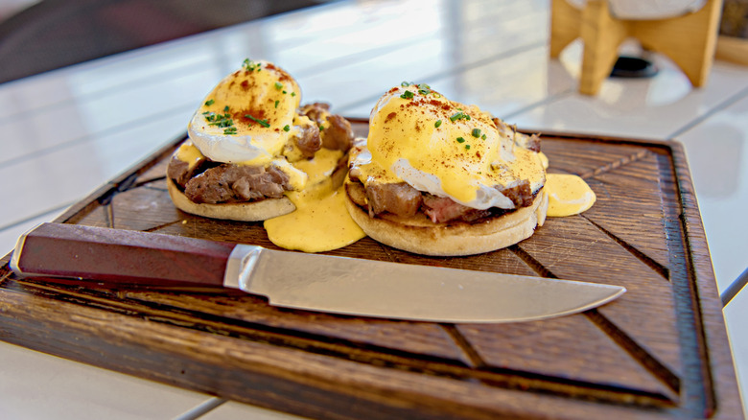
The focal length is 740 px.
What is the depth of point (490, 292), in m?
0.280
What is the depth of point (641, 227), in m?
0.325
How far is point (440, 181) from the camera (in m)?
0.306
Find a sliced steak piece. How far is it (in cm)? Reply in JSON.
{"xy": [236, 184], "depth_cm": 33.6}
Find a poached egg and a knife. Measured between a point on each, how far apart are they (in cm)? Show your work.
Poached egg: pixel (444, 150), depth ≈ 31.2 cm
Knife: pixel (302, 276), depth ≈ 28.9 cm
Offset across the image ≈ 7.7 cm
Depth offset = 31.2 − 28.9 = 2.3 cm
Straight-line distance = √(offset across the image² + depth offset²) = √(7.7² + 2.3²) = 8.0 cm
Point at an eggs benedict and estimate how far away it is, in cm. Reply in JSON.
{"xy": [443, 176], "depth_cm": 30.5}
